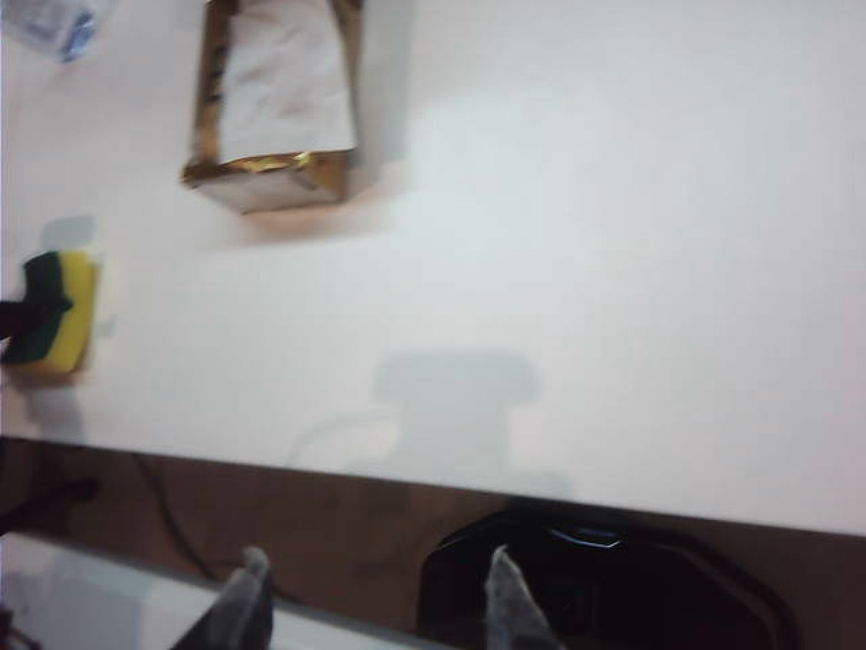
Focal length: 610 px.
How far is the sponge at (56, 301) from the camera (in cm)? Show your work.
Real size ~ 10.5 cm
Edge pixels: (38, 372), (69, 250)
Size in pixels = sqrt((69 - 38)**2 + (372 - 250)**2) = 126 px
Distance = focal length * real size / size in pixels = 610 * 10.5 / 126 = 50.8 cm
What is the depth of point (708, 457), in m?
0.276
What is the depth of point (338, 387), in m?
0.384
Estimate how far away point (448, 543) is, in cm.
109.6
